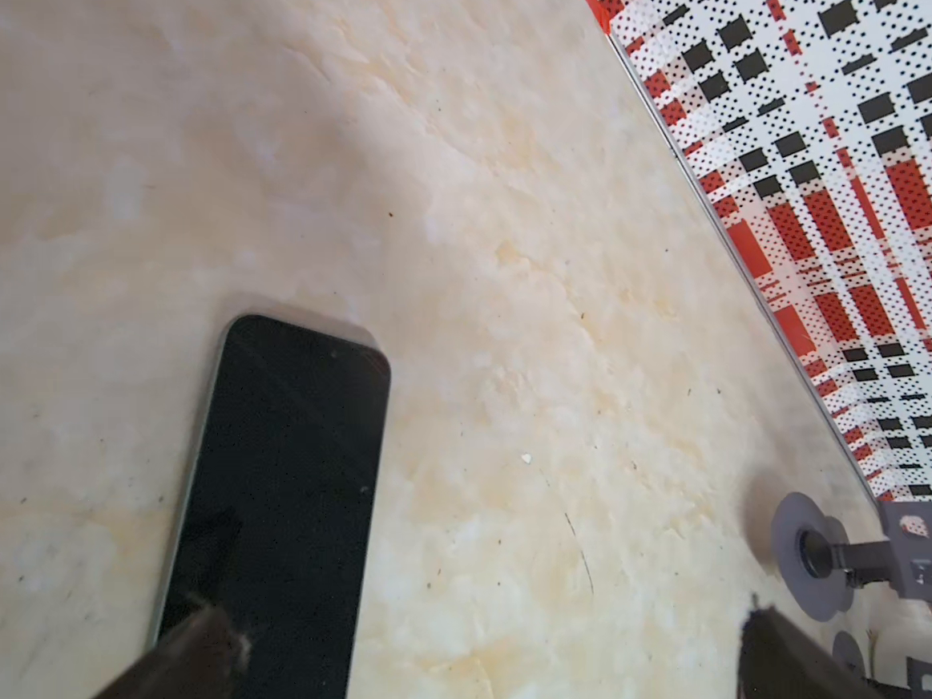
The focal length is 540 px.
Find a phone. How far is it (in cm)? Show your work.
Pixel: (283, 472)
Edges: (176, 537), (364, 565)
Size in pixels = √((364 − 176)² + (565 − 537)²) = 190 px
Actual size ≈ 7.0 cm
Distance = focal length × actual size ÷ size in pixels = 540 × 7.0 ÷ 190 = 19.9 cm
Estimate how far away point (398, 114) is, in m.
0.289
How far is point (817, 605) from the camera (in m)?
0.463
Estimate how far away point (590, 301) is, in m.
0.366
